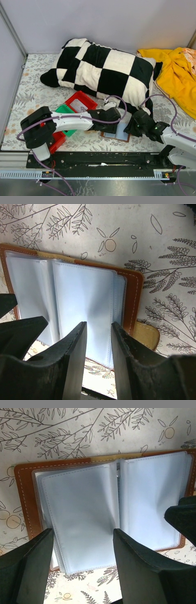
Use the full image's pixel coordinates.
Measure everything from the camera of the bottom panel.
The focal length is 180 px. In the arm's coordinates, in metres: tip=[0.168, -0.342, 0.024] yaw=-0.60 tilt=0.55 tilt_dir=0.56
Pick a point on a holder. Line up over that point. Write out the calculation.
Holder: pixel (104, 497)
Where the gripper would land: (83, 528)
Error right in the picture ≈ 0.018 m
Error up in the picture ≈ 0.027 m
Picture right, in the arm's axes = (cos(yaw), sin(yaw)) = (cos(-0.60), sin(-0.60)) = (0.825, -0.565)
Picture up, in the arm's axes = (-sin(yaw), cos(yaw)) = (0.565, 0.825)
Move = error right × picture right + error up × picture up = 0.018 × (0.825, -0.565) + 0.027 × (0.565, 0.825) = (0.030, 0.012) m
Goal = tip + move = (0.168, -0.342) + (0.030, 0.012) = (0.198, -0.330) m
Distance to move = √(0.030² + 0.012²) = 0.032 m
Lined up already (within 0.02 m)? 0.032 ≥ 0.02, so no
